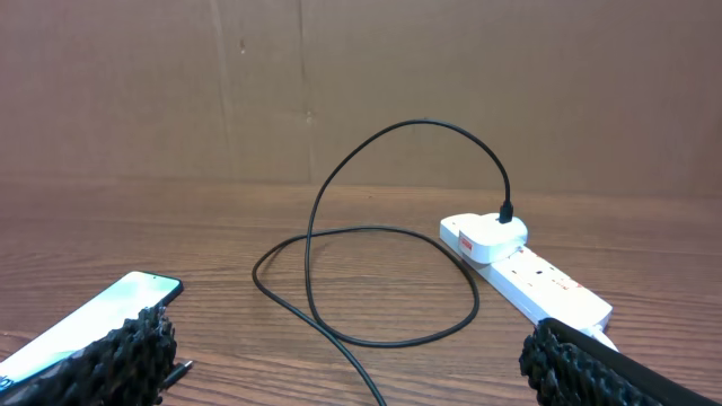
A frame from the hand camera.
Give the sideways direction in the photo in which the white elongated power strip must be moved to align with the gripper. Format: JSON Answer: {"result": "left"}
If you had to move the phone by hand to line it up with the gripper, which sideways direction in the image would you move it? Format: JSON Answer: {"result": "right"}
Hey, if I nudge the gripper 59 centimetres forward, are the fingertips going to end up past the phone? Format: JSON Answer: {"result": true}
